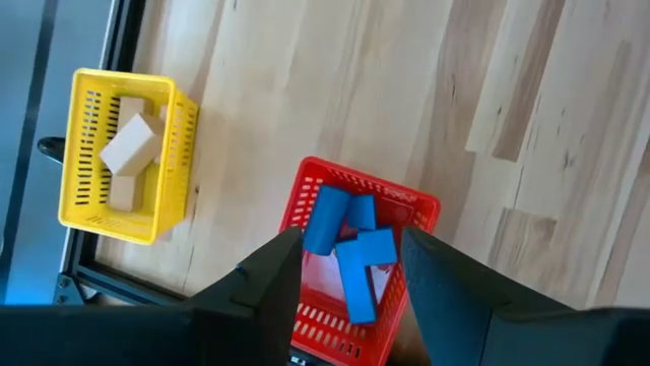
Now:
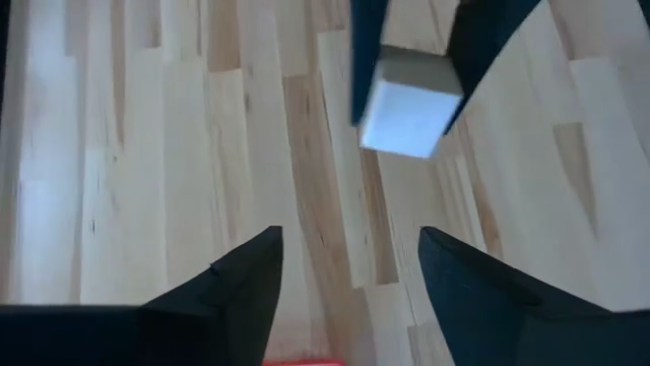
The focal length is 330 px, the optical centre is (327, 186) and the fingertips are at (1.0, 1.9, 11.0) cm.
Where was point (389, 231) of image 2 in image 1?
[531, 109]
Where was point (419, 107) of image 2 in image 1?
out of view
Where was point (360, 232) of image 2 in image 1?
[497, 98]
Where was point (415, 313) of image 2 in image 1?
[519, 198]
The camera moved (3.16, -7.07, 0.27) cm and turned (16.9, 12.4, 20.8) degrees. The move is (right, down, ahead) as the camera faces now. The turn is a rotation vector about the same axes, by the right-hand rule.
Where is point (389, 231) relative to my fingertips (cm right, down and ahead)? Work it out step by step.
Same point in image 1: (531, 109)
Lens distortion: small
Without the rotation = (531, 109) rotated by (-16.9, -12.4, -20.8) degrees = (419, 162)
Parallax in y = 162 − 231 = -69 px
Pixels from centre = 162 − 186 = -24 px
Depth = (focal length × move down − pixels from centre × move ahead) / parallax = (330 × (-7.07) − (-24) × 0.27) / (-69) = (-2333.1 − (-6.48)) / (-69) = -2326.62 / (-69) = 33.7 cm
Right of the camera = (x − centre x) × depth / focal length = (389 − 327) × 33.7 / 330 = 6.3 cm
Down from the camera = (y − centre y) × depth / focal length = (231 − 186) × 33.7 / 330 = 4.6 cm
Offset = (right, down, depth) − fingertips = (6.3, 4.6, 33.7) − (1.0, 1.9, 11.0) = (5.3, 2.7, 22.7) cm
Would the fingertips close on that exact spot? no
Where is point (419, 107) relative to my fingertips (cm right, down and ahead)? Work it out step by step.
Same point in image 1: out of view, so can't triangulate
Estimated depth ≈ 12.8 cm
Right of the camera = (x − centre x) × depth / focal length = (419 − 327) × 12.8 / 330 = 3.6 cm
Down from the camera = (y − centre y) × depth / focal length = (107 − 186) × 12.8 / 330 = -3.1 cm
Offset = (right, down, depth) − fingertips = (3.6, -3.1, 12.8) − (1.0, 1.9, 11.0) = (2.6, -5.0, 1.8) cm
Would the fingertips close on that exact spot? no
